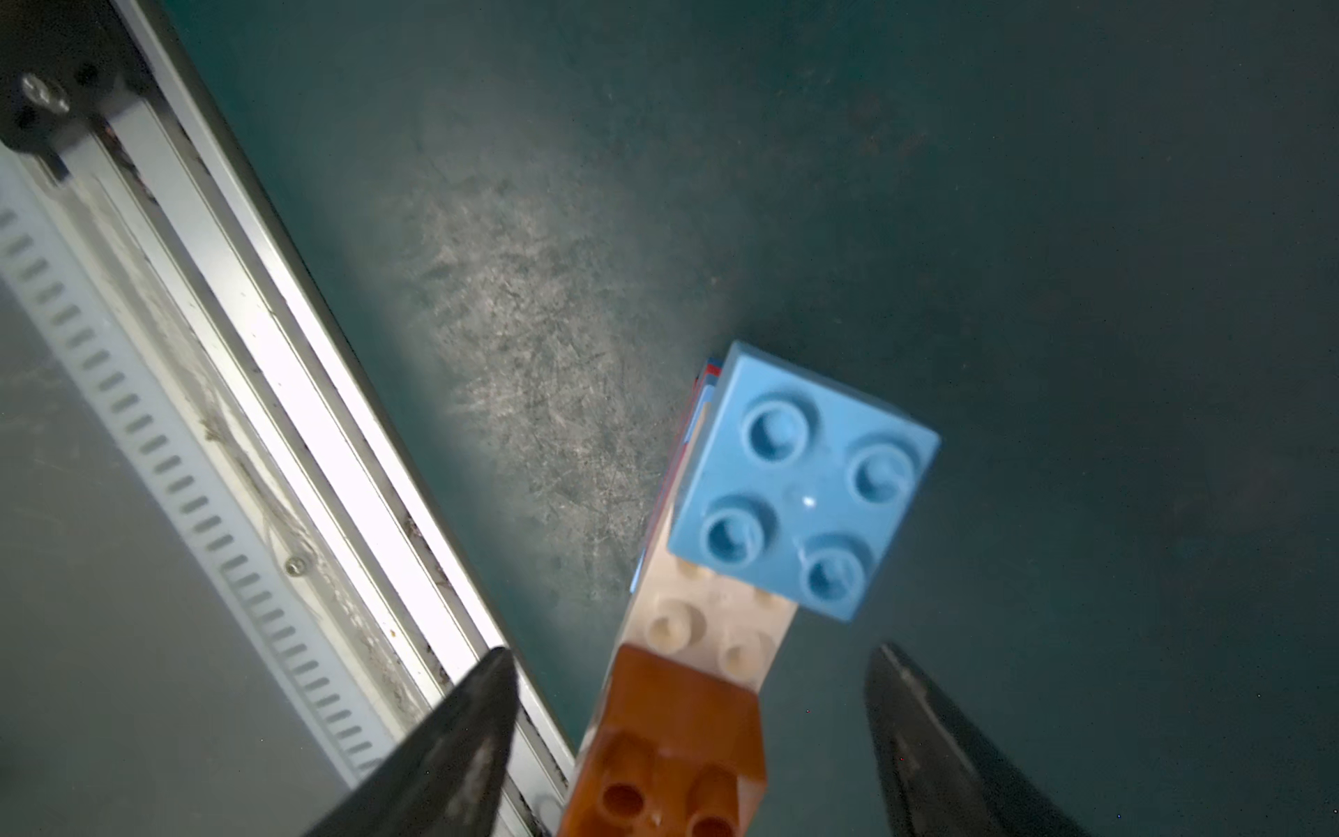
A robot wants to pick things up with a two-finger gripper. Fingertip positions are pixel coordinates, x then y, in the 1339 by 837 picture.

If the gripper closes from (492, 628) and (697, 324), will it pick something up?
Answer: No

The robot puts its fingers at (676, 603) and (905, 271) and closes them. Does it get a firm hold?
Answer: Yes

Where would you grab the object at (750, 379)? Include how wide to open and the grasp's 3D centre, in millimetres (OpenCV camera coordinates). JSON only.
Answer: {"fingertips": [[630, 530], [941, 398]], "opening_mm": 73, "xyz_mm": [23, 11, 104]}

